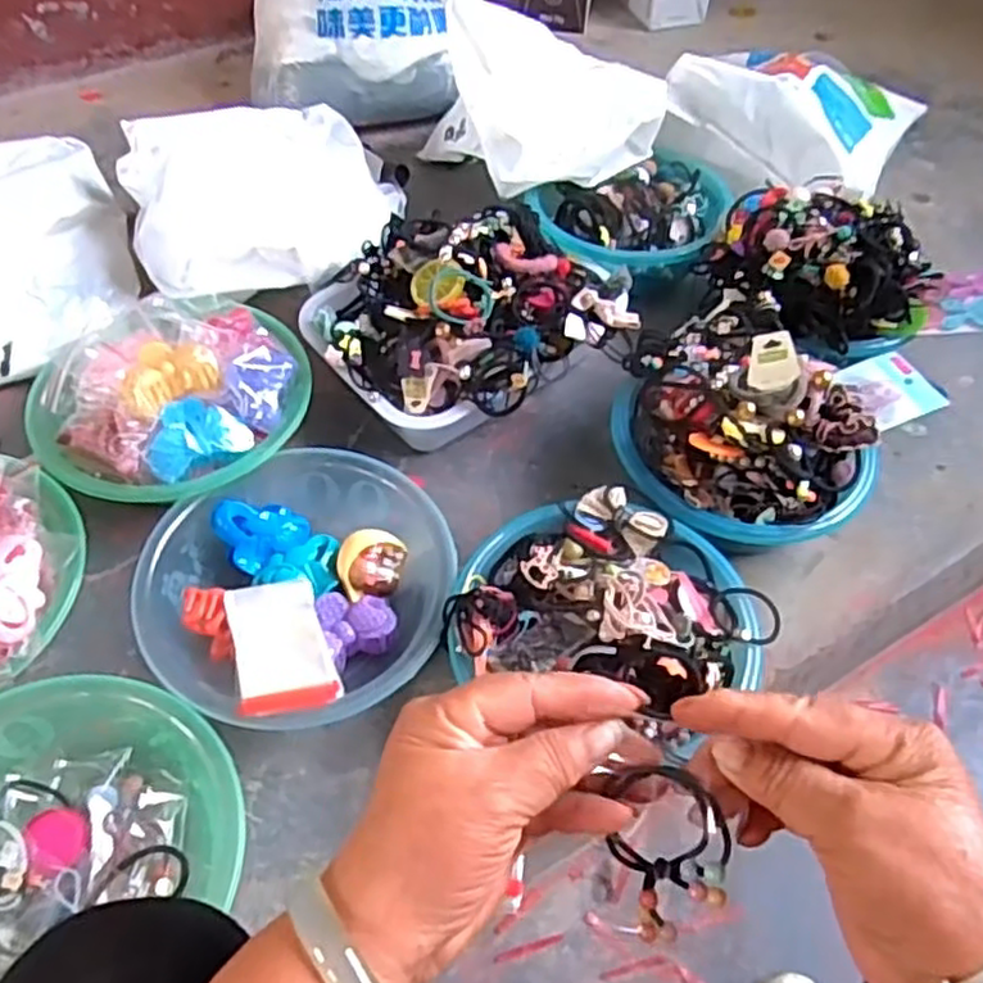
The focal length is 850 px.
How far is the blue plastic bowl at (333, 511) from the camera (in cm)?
68.0
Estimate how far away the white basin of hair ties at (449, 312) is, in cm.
81.6
